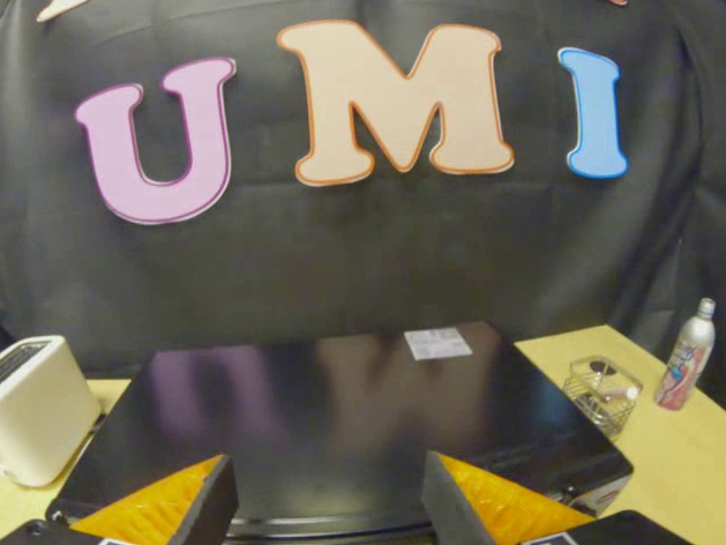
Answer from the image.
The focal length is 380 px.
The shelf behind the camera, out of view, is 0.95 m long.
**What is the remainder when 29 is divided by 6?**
The remainder is 5

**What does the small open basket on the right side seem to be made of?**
It seems to be made of metal wire.

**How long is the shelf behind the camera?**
The shelf is 0.95 m long.

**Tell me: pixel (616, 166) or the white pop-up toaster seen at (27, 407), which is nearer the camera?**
The white pop-up toaster seen at (27, 407)

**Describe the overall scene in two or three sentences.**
A large, glossy black object sits on a yellow surface, with a cream toaster to its left and a small wire basket and a bottle to its right. Behind it hangs a black cloth decorated with big colored letters, including U, M and I. Two orange and black gripper fingers reach in from the bottom of the view.

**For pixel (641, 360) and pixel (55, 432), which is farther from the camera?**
Pixel (641, 360)

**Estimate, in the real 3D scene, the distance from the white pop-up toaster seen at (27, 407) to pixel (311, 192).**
Roughly 51.8 cm

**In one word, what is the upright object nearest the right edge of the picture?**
Bottle

